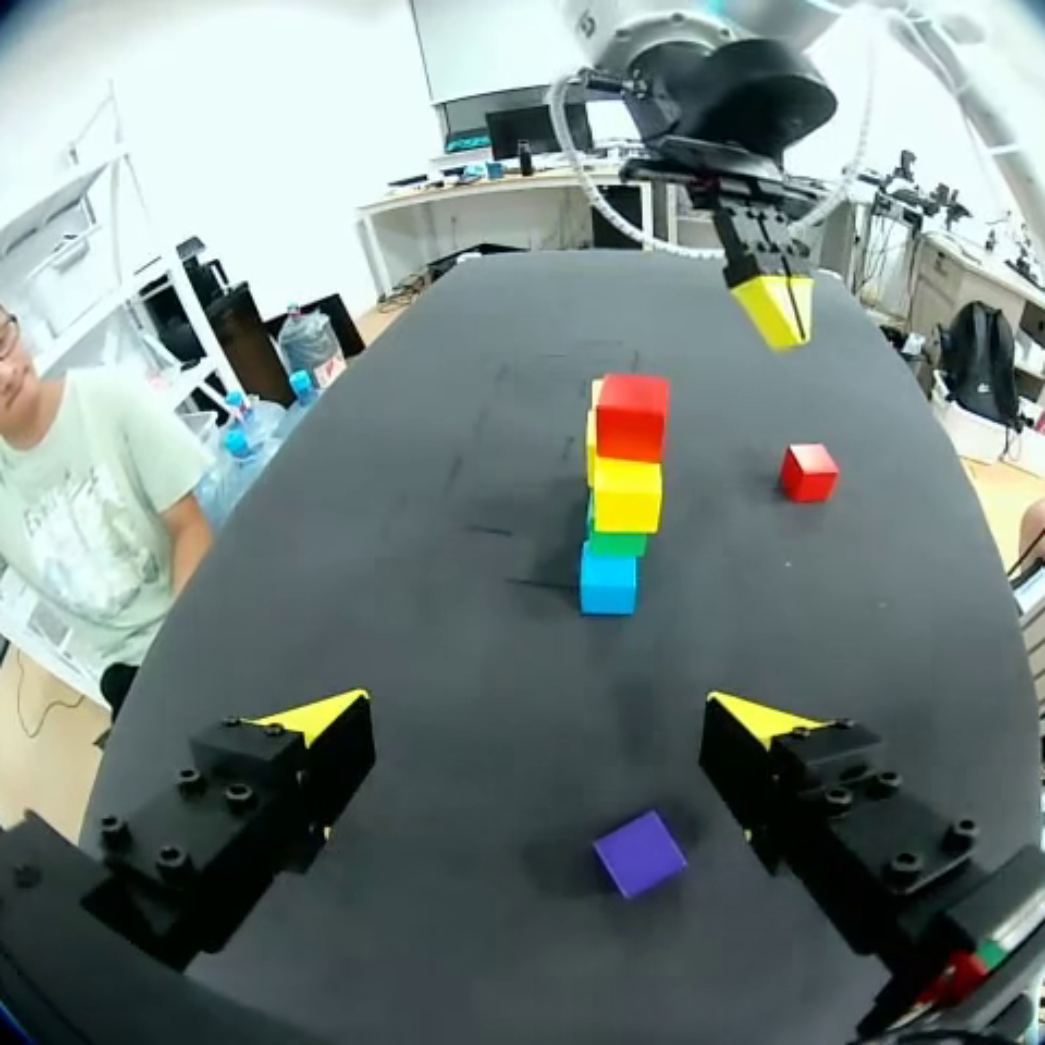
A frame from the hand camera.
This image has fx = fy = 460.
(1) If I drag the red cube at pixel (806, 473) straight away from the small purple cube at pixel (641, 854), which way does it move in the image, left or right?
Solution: right
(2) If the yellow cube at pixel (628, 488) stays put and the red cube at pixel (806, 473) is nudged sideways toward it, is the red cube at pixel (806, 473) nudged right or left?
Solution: left
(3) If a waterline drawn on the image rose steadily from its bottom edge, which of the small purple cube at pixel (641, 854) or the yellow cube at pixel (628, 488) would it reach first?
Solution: the small purple cube
